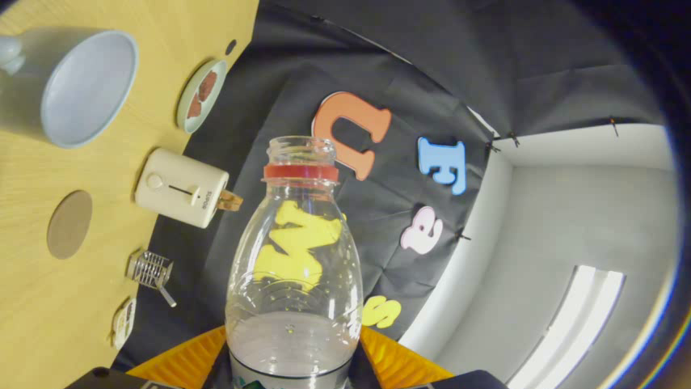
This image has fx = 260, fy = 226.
The small cream toaster near (181,187) appears at a camera distance of 38.8 cm.
Seen from the camera, the round brown coaster near (69,224) lies at a depth of 17.7 cm.
Relative to the camera, point (460,359) sits at a depth of 150.1 cm.
Point (324,45) appears at a camera distance of 85.3 cm.
